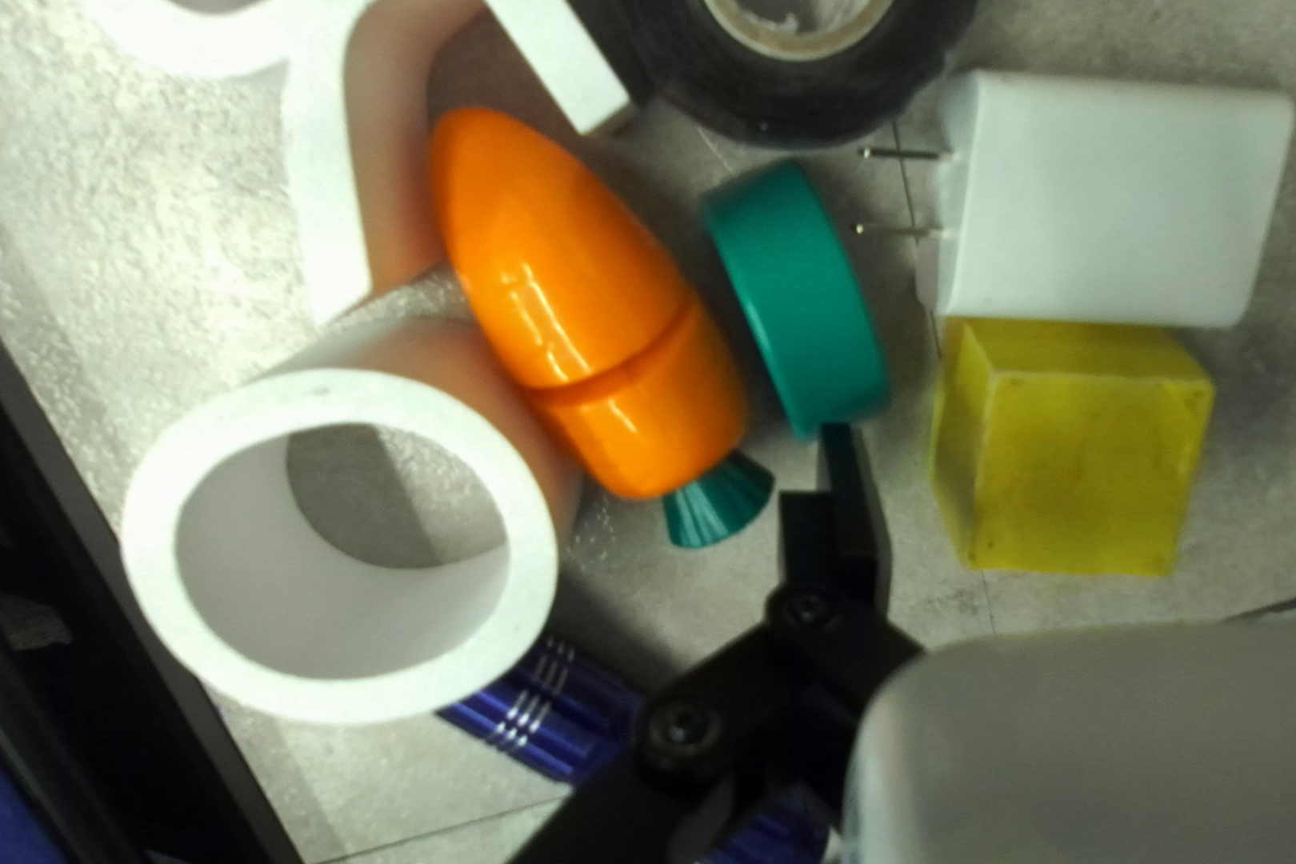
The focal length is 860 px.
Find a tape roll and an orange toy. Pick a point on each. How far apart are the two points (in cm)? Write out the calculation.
Tape roll: pixel (765, 214), depth ≈ 14.3 cm
Orange toy: pixel (589, 310), depth ≈ 13.2 cm
Difference across the image ≈ 3.3 cm
Depth difference = 14.3 - 13.2 = 1.1 cm
Straight-line distance = sqrt(difference across the image^2 + depth difference^2) = sqrt(3.3^2 + 1.1^2) = 3.5 cm
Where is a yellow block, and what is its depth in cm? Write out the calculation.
Pixel: (1074, 400)
Edge pixels: (1062, 572), (1077, 324)
Size in pixels = sqrt((1077 - 1062)^2 + (572 - 324)^2) = 248 px
Actual size ≈ 4.5 cm
Distance from the camera = focal length * actual size / size in pixels = 860 * 4.5 / 248 = 15.6 cm
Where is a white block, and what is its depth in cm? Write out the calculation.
Pixel: (1112, 175)
Edge pixels: (941, 191), (1270, 215)
Size in pixels = sqrt((1270 - 941)^2 + (215 - 191)^2) = 330 px
Actual size ≈ 5.4 cm
Distance from the camera = focal length * actual size / size in pixels = 860 * 5.4 / 330 = 14.1 cm
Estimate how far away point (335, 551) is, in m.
0.176
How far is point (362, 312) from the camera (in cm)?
16.2
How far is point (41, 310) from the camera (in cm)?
15.9
